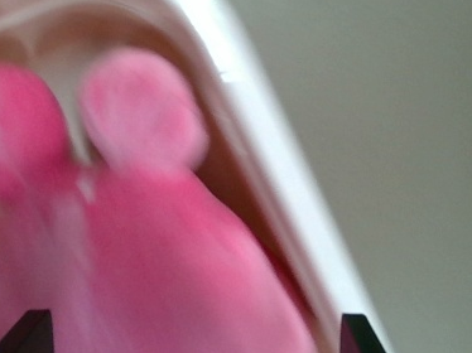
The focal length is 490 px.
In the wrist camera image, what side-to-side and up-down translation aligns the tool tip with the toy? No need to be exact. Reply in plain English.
1 cm left and 2 cm down in the gripper's own frame.
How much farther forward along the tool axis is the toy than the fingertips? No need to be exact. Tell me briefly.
3 cm.
